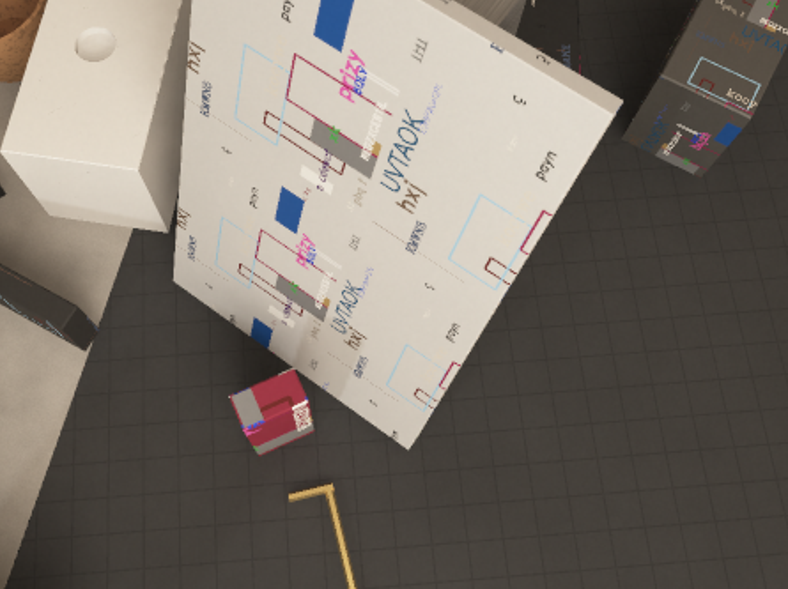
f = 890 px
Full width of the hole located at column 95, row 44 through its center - 0.7 inches
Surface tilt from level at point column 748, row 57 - 0 deg
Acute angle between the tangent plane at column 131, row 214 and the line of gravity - 0 deg
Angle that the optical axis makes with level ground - 71 deg
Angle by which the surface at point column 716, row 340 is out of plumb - 90 deg
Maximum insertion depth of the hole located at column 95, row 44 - 0.2 inches
